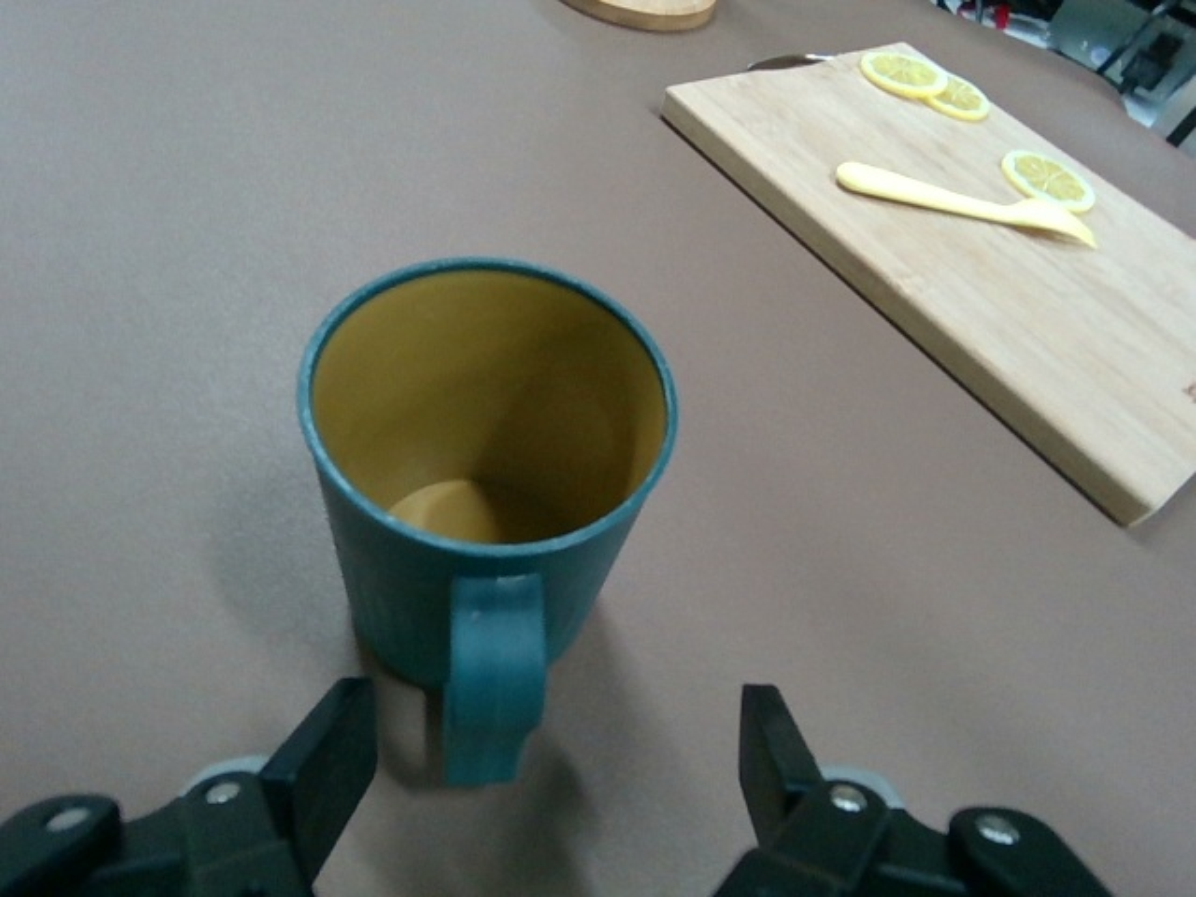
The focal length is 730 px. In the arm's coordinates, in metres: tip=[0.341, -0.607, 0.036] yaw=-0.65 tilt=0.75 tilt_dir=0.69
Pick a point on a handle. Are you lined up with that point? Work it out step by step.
Handle: at (496, 636)
Where the gripper would land if it went straight down: (533, 780)
Error right in the picture ≈ -0.017 m
Error up in the picture ≈ 0.006 m
Picture right, in the arm's axes = (cos(yaw), sin(yaw)) = (cos(-0.65), sin(-0.65)) = (0.796, -0.605)
Picture up, in the arm's axes = (-sin(yaw), cos(yaw)) = (0.605, 0.796)
Move = error right * picture right + error up * picture up = -0.017 * (0.796, -0.605) + 0.006 * (0.605, 0.796) = (-0.010, 0.015) m
New position = tip + move = (0.341, -0.607) + (-0.010, 0.015) = (0.331, -0.592) m
Length of the move = sqrt((-0.010)^2 + 0.015^2) = 0.018 m
Lined up (within 0.02 m)? 0.018 < 0.02, so yes
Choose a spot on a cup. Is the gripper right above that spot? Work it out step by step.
Cup: at (488, 406)
Where the gripper would land if it went straight down: (533, 780)
Error right in the picture ≈ -0.022 m
Error up in the picture ≈ 0.099 m
Picture right, in the arm's axes = (cos(yaw), sin(yaw)) = (cos(-0.65), sin(-0.65)) = (0.796, -0.605)
Picture up, in the arm's axes = (-sin(yaw), cos(yaw)) = (0.605, 0.796)
Move = error right * picture right + error up * picture up = -0.022 * (0.796, -0.605) + 0.099 * (0.605, 0.796) = (0.042, 0.092) m
New position = tip + move = (0.341, -0.607) + (0.042, 0.092) = (0.383, -0.515) m
Length of the move = sqrt(0.042^2 + 0.092^2) = 0.101 m
Lined up (within 0.02 m)? 0.101 >= 0.02, so no
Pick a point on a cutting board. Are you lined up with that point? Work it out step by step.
Cutting board: at (1069, 335)
Where the gripper would land if it went straight down: (533, 780)
Error right in the picture ≈ 0.255 m
Error up in the picture ≈ 0.208 m
Picture right, in the arm's axes = (cos(yaw), sin(yaw)) = (cos(-0.65), sin(-0.65)) = (0.796, -0.605)
Picture up, in the arm's axes = (-sin(yaw), cos(yaw)) = (0.605, 0.796)
Move = error right * picture right + error up * picture up = 0.255 * (0.796, -0.605) + 0.208 * (0.605, 0.796) = (0.329, 0.011) m
New position = tip + move = (0.341, -0.607) + (0.329, 0.011) = (0.670, -0.596) m
Length of the move = sqrt(0.329^2 + 0.011^2) = 0.329 m
Lined up (within 0.02 m)? 0.329 >= 0.02, so no
